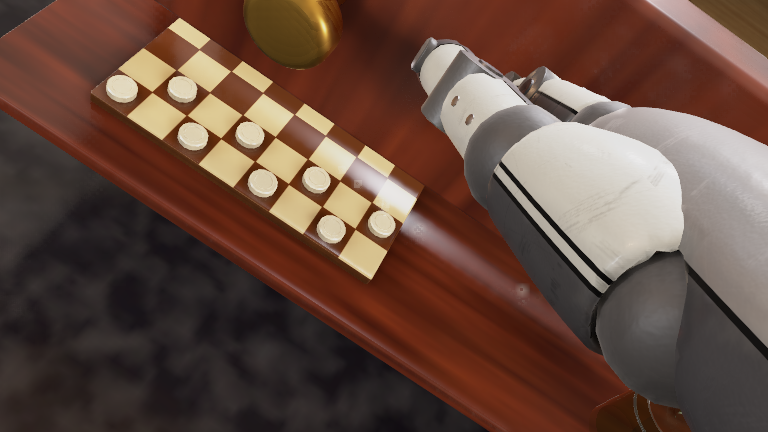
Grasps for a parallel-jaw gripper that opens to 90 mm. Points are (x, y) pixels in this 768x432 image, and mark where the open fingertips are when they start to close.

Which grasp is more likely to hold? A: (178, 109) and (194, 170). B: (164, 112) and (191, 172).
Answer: A

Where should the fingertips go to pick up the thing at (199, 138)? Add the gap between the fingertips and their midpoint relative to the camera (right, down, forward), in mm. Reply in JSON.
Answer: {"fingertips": [[166, 131], [218, 146]], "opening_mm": 50, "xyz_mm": [-184, -74, 639]}

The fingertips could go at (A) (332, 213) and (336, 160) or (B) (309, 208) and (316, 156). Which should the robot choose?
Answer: B

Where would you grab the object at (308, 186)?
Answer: [[294, 169], [335, 194]]

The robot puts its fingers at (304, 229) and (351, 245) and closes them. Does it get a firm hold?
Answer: Yes

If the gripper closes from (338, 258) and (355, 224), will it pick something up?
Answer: No

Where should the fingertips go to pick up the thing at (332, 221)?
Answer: [[309, 216], [350, 245]]

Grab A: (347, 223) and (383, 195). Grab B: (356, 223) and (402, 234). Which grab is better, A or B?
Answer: B

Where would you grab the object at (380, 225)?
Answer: [[361, 210], [398, 241]]

